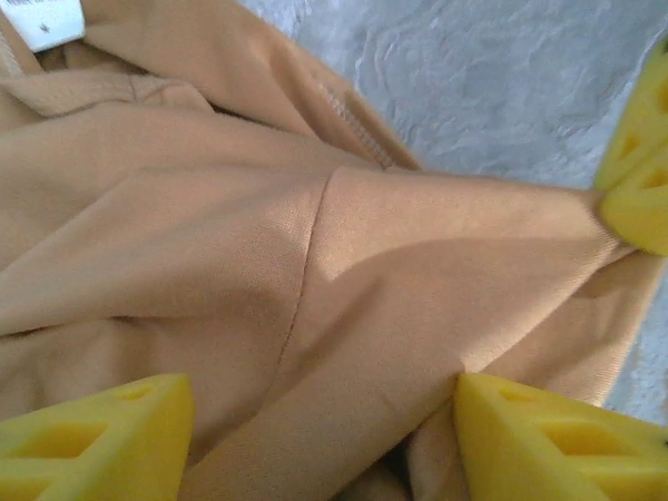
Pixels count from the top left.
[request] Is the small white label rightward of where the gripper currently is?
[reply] no
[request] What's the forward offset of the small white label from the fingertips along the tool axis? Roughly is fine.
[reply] 10 cm
